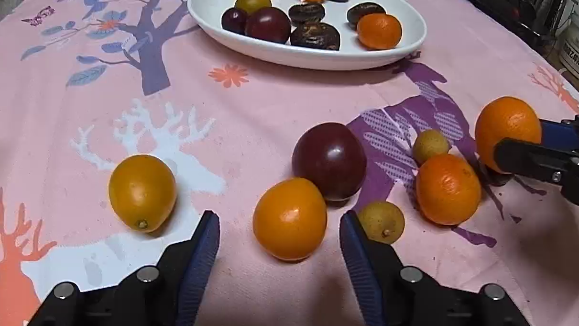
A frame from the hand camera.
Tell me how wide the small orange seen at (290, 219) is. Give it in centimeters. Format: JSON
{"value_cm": 3.6}
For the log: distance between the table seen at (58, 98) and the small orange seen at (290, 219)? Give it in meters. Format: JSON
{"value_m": 0.228}
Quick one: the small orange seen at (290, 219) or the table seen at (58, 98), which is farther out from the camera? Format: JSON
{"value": "table"}
